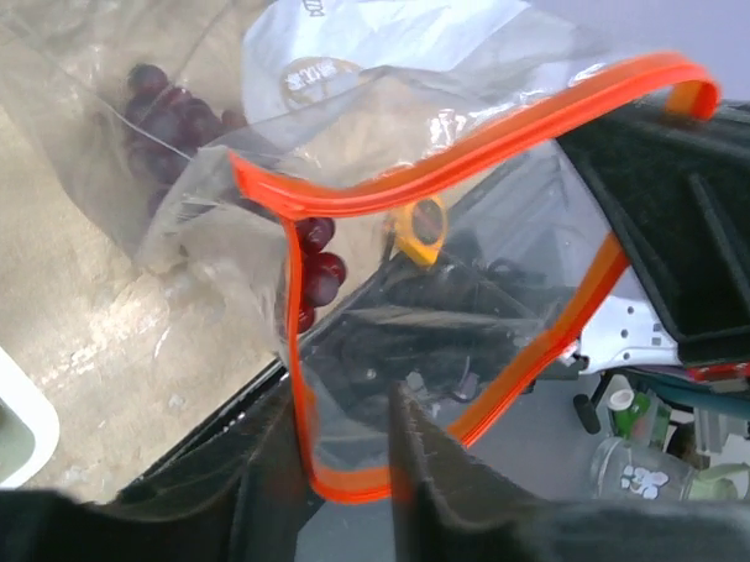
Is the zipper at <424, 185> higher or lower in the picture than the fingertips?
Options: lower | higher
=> higher
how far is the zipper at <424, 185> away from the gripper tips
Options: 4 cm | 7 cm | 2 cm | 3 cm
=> 7 cm
